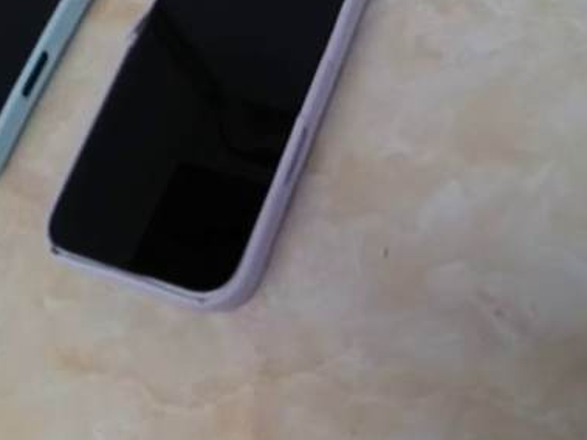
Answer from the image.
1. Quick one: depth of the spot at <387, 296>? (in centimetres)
about 22.4 centimetres
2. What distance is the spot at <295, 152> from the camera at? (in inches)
about 9.3 inches
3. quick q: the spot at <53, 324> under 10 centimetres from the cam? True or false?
false
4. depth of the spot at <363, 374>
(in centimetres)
about 21.7 centimetres
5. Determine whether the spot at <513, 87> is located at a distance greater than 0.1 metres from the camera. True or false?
true
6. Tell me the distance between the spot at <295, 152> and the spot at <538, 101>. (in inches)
about 3.0 inches
